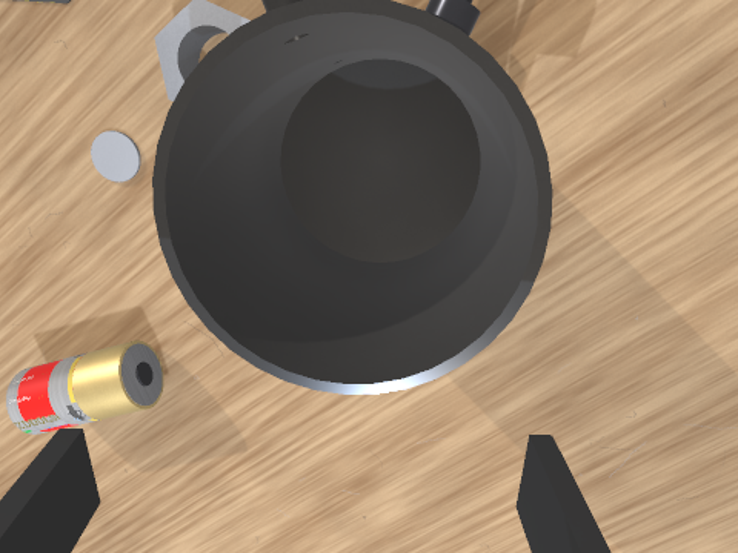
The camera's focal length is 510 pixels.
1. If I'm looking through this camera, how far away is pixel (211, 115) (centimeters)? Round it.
13
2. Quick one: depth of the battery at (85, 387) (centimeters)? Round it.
23
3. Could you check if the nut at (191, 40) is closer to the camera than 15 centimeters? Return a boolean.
false
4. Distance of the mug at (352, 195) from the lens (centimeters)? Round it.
22
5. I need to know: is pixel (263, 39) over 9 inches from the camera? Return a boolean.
false
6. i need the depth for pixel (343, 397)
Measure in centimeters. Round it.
26
